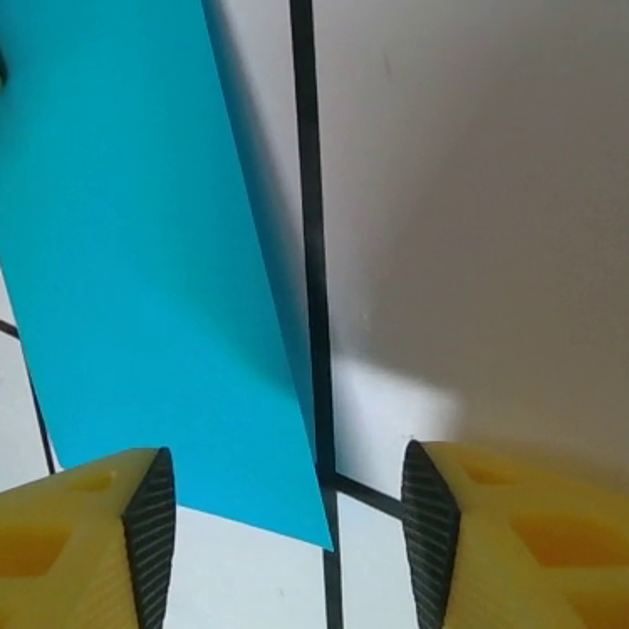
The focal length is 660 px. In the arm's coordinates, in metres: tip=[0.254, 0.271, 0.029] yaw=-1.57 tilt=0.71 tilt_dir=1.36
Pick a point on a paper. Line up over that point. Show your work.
Paper: at (91, 160)
Spot straight below the gripper: (363, 417)
Offset right in the image ≈ -0.063 m
Offset up in the image ≈ 0.035 m
Image right, in the arm's axes = (cos(yaw), sin(yaw)) = (cos(-1.57), sin(-1.57)) = (0.001, -1.000)
Image up, in the arm's axes = (-sin(yaw), cos(yaw)) = (1.000, 0.001)
Move = offset right × image right + offset up × image up = -0.063 × (0.001, -1.000) + 0.035 × (1.000, 0.001) = (0.035, 0.063) m
New position = tip + move = (0.254, 0.271) + (0.035, 0.063) = (0.289, 0.334) m
Length of the move = √(0.035² + 0.063²) = 0.072 m
Lined up already (within 0.02 m)? 0.072 ≥ 0.02, so no
